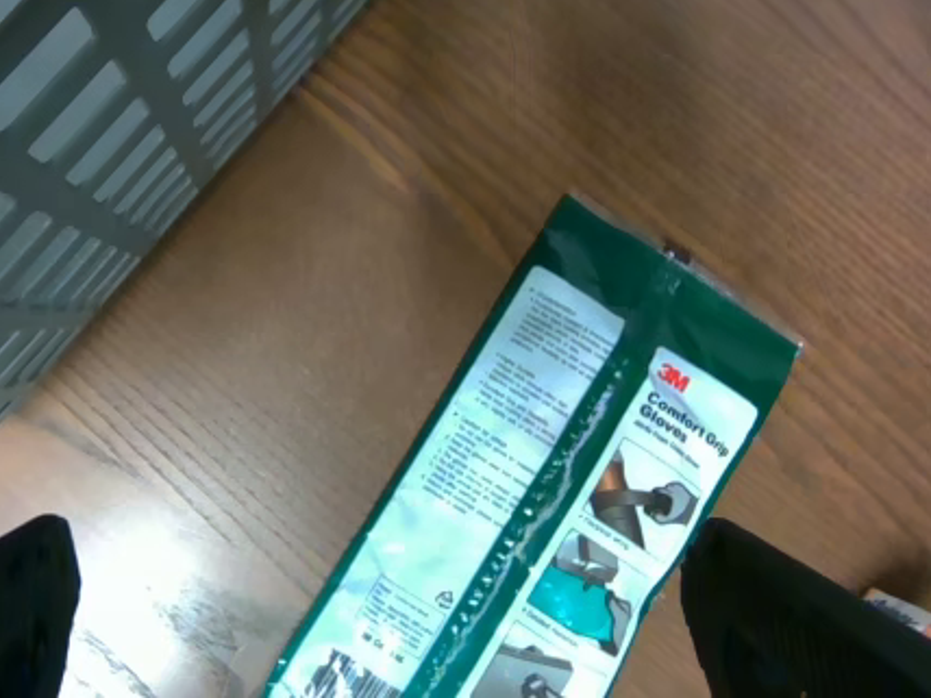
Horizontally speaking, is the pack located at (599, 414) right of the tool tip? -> Yes.
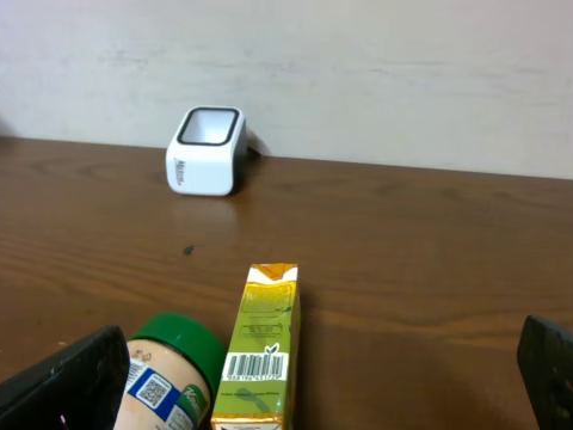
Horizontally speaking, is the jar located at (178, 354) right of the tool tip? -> No.
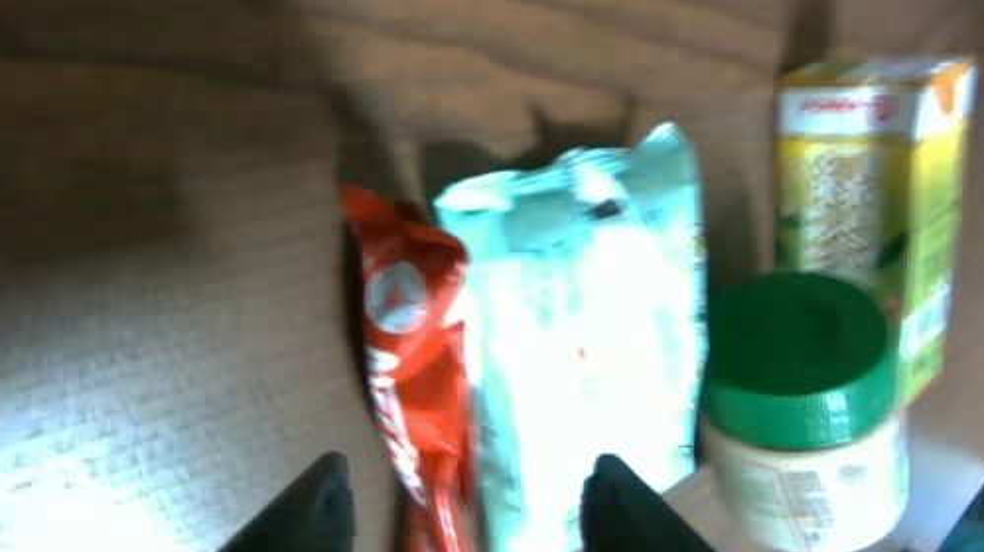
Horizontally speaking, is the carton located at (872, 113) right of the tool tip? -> Yes.
